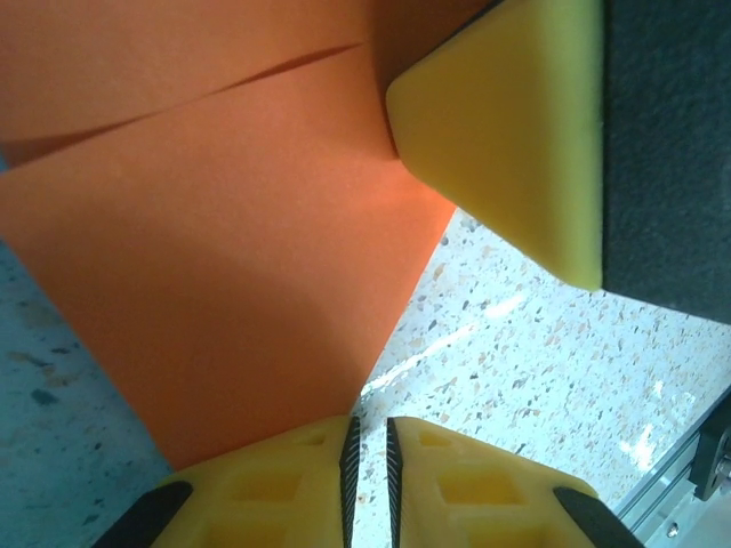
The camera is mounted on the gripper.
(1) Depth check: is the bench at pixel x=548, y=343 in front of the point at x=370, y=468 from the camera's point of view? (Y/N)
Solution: N
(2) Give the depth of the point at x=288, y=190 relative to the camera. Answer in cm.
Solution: 7
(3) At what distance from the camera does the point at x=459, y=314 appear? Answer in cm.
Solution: 10
